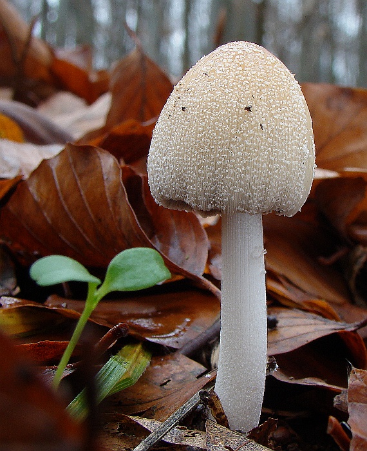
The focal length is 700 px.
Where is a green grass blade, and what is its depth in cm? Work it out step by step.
Position in the image: (114, 377)
Edges: (71, 414), (145, 349)
Size in pixels = sqrt((145 - 71)**2 + (414 - 349)**2) = 98 px
Physical size ~ 1.9 cm
Distance = focal length * physical size / size in pixels = 700 * 1.9 / 98 = 13.6 cm
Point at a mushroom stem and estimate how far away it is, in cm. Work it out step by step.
Position in the image: (242, 321)
Edges: (242, 212), (242, 429)
Size in pixels = 429 - 212 = 217 px
Physical size ~ 4.3 cm
Distance = focal length * physical size / size in pixels = 700 * 4.3 / 217 = 13.9 cm
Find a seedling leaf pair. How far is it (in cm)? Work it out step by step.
Position in the image: (116, 279)
Edges: (40, 285), (159, 255)
Size in pixels = sqrt((159 - 40)**2 + (285 - 255)**2) = 123 px
Physical size ~ 2.1 cm
Distance = focal length * physical size / size in pixels = 700 * 2.1 / 123 = 12.0 cm
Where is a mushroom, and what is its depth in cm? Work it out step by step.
Position in the image: (237, 180)
Edges: (234, 42), (244, 428)
Size in pixels = sqrt((244 - 234)**2 + (428 - 42)**2) = 386 px
Physical size ~ 7.1 cm
Distance = focal length * physical size / size in pixels = 700 * 7.1 / 386 = 12.9 cm
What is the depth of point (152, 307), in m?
0.163
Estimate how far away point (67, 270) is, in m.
0.115
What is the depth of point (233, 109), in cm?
12.5
